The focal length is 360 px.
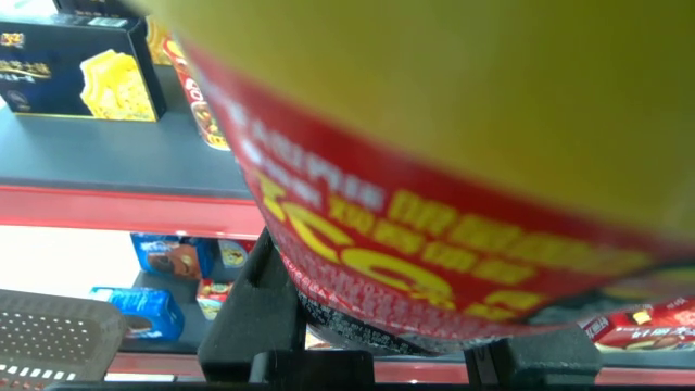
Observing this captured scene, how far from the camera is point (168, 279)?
0.661m

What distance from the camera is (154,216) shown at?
13.51 inches

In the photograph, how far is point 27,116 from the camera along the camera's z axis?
1.265 ft

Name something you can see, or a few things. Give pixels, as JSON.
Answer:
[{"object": "red-and-yellow container", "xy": [433, 196]}]

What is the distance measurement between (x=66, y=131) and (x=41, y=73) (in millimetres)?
59

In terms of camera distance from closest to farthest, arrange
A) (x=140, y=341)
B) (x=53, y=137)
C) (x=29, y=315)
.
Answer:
(x=29, y=315) < (x=53, y=137) < (x=140, y=341)

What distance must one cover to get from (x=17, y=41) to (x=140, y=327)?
0.427 metres

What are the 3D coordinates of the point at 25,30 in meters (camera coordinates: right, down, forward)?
(-0.299, -0.152, 0.330)

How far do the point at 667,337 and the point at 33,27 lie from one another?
1006mm

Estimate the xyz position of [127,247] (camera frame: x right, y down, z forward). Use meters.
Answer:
(-0.432, 0.099, 0.694)

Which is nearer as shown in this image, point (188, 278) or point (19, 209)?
point (19, 209)

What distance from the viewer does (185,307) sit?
2.085 ft

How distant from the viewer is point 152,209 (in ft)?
1.115

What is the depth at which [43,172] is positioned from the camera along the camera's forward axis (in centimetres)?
33.3

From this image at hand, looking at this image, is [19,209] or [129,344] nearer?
[19,209]

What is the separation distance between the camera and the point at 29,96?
1.221 ft

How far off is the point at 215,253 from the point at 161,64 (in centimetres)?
34.9

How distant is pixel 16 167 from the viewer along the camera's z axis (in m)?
0.333
